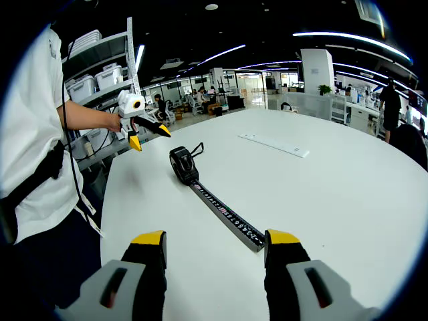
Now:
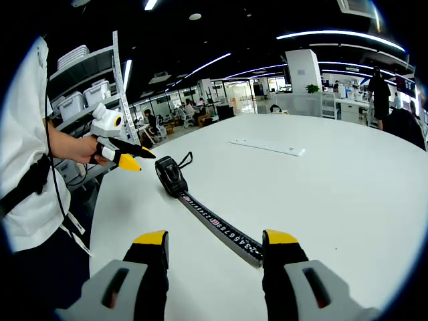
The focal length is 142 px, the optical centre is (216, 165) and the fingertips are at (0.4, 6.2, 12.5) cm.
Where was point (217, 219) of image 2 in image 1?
[225, 207]
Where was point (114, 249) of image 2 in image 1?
[125, 231]
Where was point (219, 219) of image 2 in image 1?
[226, 207]
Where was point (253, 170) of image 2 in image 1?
[259, 166]
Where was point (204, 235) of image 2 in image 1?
[212, 221]
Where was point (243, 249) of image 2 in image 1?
[245, 235]
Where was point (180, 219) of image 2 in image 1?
[189, 206]
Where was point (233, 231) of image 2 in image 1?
[237, 219]
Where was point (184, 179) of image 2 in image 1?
[196, 169]
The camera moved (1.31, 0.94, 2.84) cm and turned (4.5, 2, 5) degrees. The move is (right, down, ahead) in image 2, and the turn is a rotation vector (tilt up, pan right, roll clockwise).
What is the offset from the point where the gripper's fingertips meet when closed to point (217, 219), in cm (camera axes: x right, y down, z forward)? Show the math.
Same point in image 1: (225, 207)
Lens distortion: small
Corrected for the turn = (225, 207) rotated by (-4.5, -2, -5) degrees = (224, 219)
Shift in x = 224 - 217 = 7 px, too small to triangulate
Depth by eye: about 22.0 cm
Right of the camera: about 0.1 cm
Down from the camera: about 8.8 cm
Offset = (right, down, depth) - fingertips = (0.1, 8.8, 22.0) - (0.4, 6.2, 12.5) = (-0.3, 2.6, 9.5) cm
Between the fingers? no
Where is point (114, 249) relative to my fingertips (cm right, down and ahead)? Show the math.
Same point in image 1: (125, 231)
Lens distortion: too large to triangulate
Depth by eye: about 18.5 cm
Right of the camera: about -20.2 cm
Down from the camera: about 16.7 cm
Offset = (right, down, depth) - fingertips = (-20.2, 16.7, 18.5) - (0.4, 6.2, 12.5) = (-20.6, 10.5, 6.0) cm
Between the fingers? no
